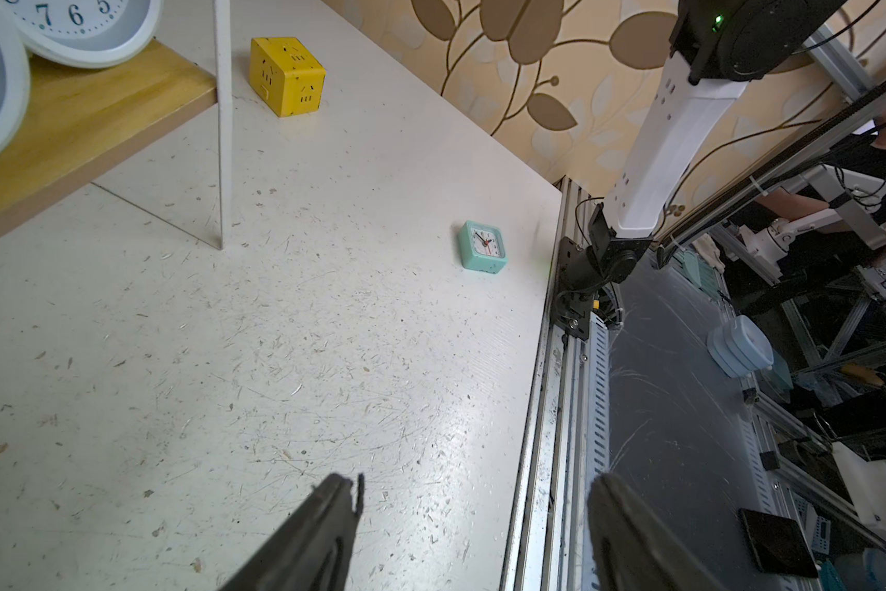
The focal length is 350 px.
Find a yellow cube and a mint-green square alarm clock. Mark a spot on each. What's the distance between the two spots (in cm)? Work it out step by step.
Yellow cube: at (286, 71), depth ≈ 39.9 cm
Mint-green square alarm clock: at (480, 239), depth ≈ 48.2 cm
Gap across the image ≈ 28.2 cm
Depth gap = 48.2 - 39.9 = 8.3 cm
Total distance = √(gap across the image² + depth gap²) = √(28.2² + 8.3²) = 29.4 cm
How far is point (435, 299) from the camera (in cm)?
42.4
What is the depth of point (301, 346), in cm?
32.0
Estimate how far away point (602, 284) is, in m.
0.52
